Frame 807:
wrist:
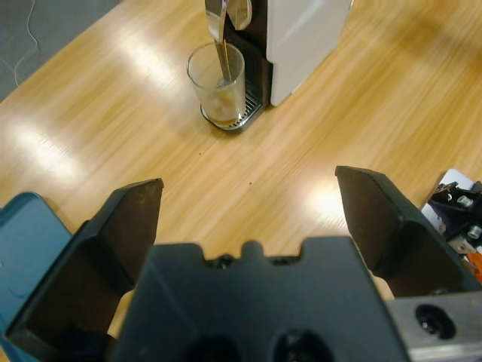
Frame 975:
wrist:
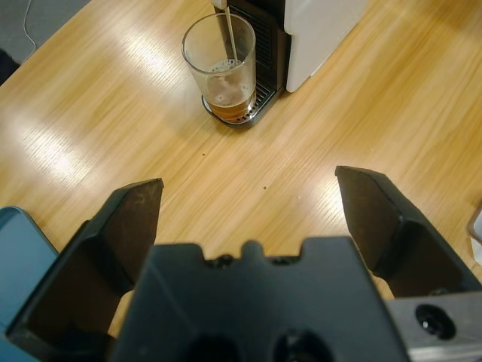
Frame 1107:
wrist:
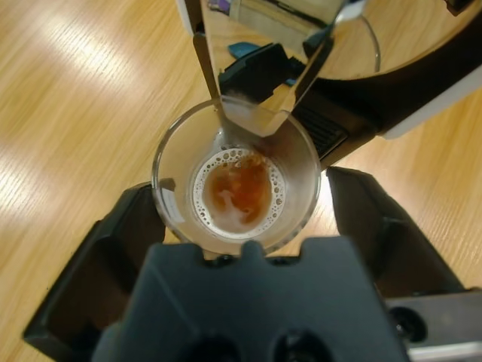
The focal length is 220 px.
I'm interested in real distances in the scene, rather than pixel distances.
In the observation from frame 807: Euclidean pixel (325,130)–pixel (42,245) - 48.0 cm
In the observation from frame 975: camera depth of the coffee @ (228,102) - 25.4 cm
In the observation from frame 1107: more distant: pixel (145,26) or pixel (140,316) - pixel (145,26)
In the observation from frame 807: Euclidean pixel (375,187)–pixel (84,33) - 61.2 cm
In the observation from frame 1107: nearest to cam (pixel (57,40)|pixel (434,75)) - pixel (434,75)
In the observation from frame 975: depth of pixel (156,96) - 33.7 cm
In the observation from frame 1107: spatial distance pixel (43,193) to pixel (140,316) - 22.4 cm
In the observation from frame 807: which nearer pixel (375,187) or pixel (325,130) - pixel (375,187)
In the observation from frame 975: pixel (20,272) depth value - 29.0 cm
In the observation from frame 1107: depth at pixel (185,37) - 22.7 cm
